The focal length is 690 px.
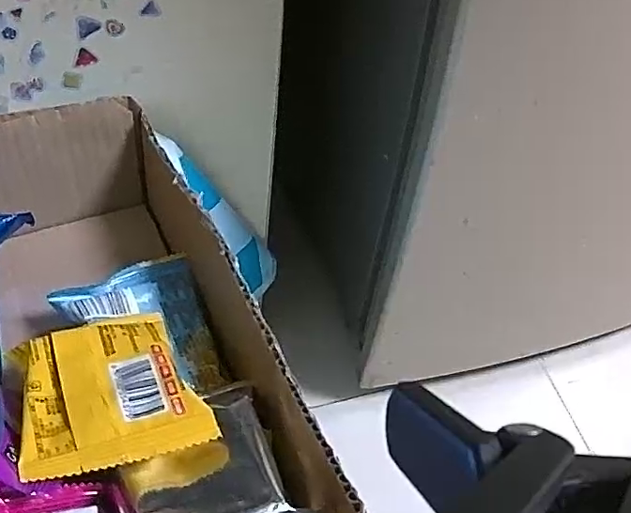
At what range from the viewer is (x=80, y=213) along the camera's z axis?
0.36 m

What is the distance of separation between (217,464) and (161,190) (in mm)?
162

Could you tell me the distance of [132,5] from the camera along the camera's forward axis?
1.279 feet

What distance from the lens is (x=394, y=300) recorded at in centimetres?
53.3

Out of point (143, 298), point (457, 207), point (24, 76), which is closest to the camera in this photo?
point (143, 298)

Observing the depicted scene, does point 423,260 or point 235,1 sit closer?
point 235,1

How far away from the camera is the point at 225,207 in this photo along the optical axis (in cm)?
52.8

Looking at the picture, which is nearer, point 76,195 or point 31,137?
point 31,137

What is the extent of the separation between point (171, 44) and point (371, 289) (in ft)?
0.85

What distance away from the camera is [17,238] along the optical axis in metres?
0.35

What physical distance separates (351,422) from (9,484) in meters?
0.45

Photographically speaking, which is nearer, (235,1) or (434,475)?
(434,475)

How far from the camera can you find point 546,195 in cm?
49.1

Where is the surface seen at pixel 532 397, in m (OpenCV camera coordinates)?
(0.220, 0.140, 0.669)

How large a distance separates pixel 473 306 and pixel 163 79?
12.15 inches

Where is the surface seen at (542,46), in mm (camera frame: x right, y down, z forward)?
(137, -120, 387)

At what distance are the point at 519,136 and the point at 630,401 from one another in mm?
388

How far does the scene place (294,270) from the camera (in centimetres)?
71.9

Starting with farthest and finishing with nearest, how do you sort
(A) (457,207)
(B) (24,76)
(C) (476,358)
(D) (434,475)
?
(C) (476,358)
(A) (457,207)
(B) (24,76)
(D) (434,475)

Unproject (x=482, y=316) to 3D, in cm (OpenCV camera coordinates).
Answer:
(14.3, 5.1, 58.6)

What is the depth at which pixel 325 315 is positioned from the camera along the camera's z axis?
693mm

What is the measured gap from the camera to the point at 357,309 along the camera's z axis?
61.8cm

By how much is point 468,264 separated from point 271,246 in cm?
26.9
